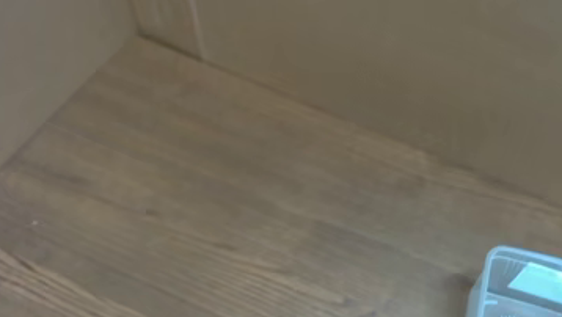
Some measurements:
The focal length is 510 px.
What distance is the spot at (385, 127) from the camera at? Use cm. -> 73.1 cm
How distant is the spot at (390, 171) from the spot at (377, 165)? Use cm. -> 2.0 cm
What is the distance between the spot at (532, 276) and the spot at (385, 127), measured point to point? Use cm. -> 29.2 cm
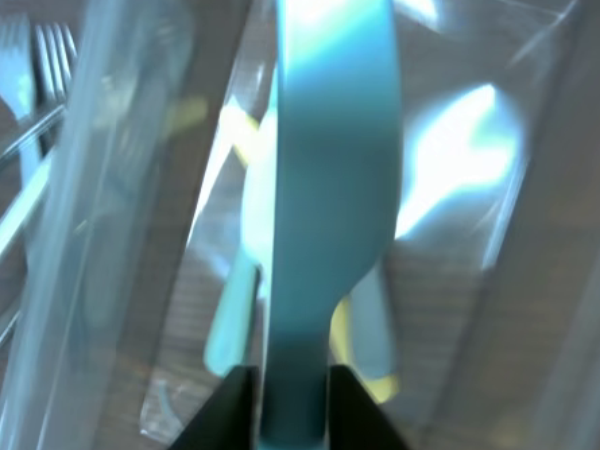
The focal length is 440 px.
What distance is the spot at (45, 418) from the camera at? Use cm. -> 27.2 cm
How distant is the spot at (433, 279) from the spot at (45, 418)? Use cm. -> 25.4 cm
What is the distance between the spot at (66, 68) and the spot at (343, 159), measured point to point? Use cm. -> 24.0 cm
